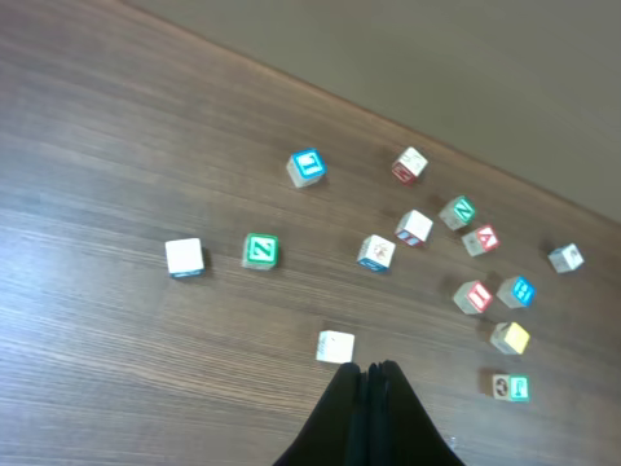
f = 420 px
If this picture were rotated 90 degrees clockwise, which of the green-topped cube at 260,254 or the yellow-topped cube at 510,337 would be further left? The yellow-topped cube
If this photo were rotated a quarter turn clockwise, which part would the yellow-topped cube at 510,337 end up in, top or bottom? Bottom
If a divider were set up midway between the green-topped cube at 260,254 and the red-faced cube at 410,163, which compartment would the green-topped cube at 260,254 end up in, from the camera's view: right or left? Left
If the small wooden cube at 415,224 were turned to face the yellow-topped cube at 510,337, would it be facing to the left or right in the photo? Right
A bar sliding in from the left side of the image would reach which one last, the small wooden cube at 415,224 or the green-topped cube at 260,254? The small wooden cube
